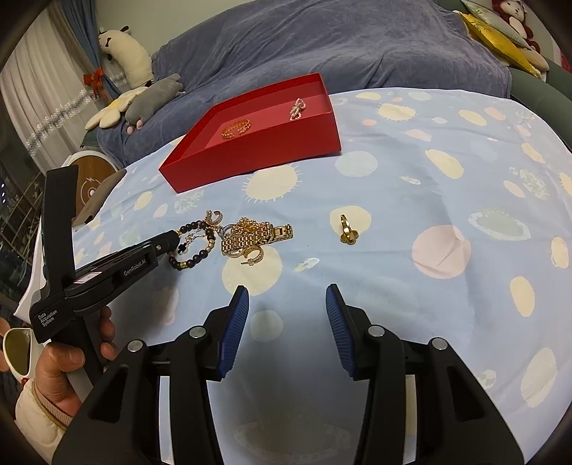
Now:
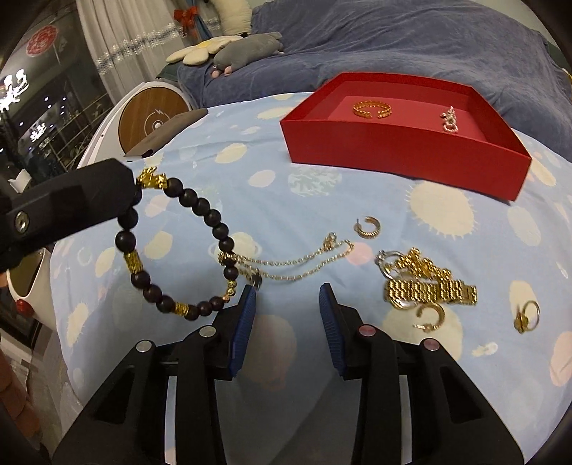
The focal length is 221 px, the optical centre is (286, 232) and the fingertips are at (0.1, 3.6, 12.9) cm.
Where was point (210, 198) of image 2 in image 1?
[134, 235]
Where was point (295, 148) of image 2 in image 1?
[175, 183]
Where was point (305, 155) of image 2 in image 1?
[183, 185]
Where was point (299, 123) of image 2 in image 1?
[173, 164]
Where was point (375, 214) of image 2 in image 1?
[221, 207]
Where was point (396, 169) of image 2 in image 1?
[248, 168]
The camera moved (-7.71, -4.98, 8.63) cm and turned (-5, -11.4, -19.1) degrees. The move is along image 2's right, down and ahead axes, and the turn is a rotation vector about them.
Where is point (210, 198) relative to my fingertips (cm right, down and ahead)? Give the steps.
In image 1: (134, 235)
Lens distortion: too large to triangulate
Estimated depth ≈ 22.2 cm
Right of the camera ≈ -8.0 cm
Down from the camera ≈ -3.6 cm
From the fingertips = (right, down, depth) − fingertips = (-8.0, -3.6, 22.2) − (0.1, 3.6, 12.9) = (-8.1, -7.2, 9.3) cm
Between the fingers? no
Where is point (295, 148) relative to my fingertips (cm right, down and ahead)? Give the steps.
In image 1: (175, 183)
Lens distortion: too large to triangulate
Estimated depth ≈ 21.1 cm
Right of the camera ≈ 0.9 cm
Down from the camera ≈ -8.4 cm
From the fingertips = (right, down, depth) − fingertips = (0.9, -8.4, 21.1) − (0.1, 3.6, 12.9) = (0.8, -12.0, 8.2) cm
Between the fingers? no
